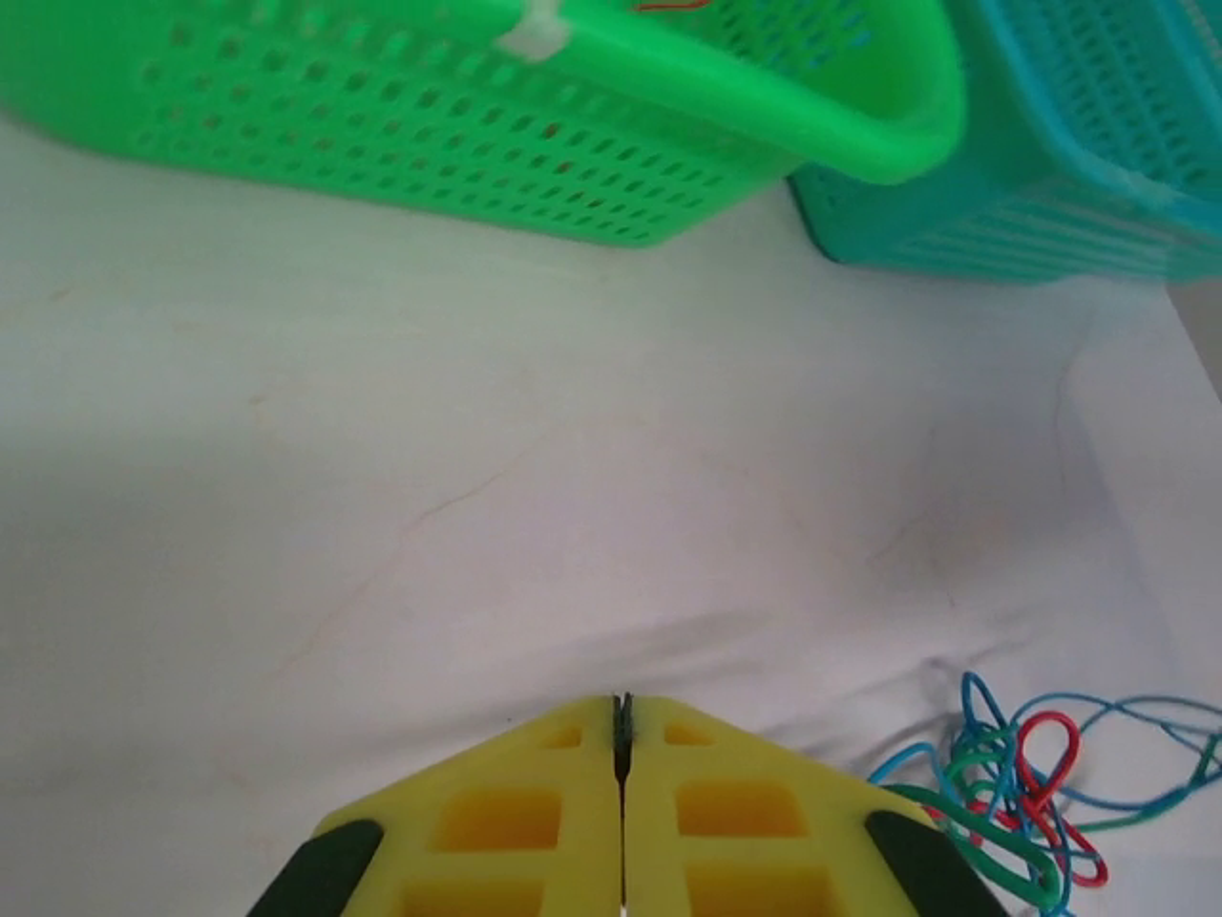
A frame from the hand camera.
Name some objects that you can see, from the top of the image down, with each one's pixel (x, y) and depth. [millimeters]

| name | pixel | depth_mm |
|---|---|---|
| green plastic basket | [600, 121] | 164 |
| teal plastic basket | [1093, 144] | 408 |
| green cord | [997, 744] | 254 |
| red cord | [1035, 799] | 245 |

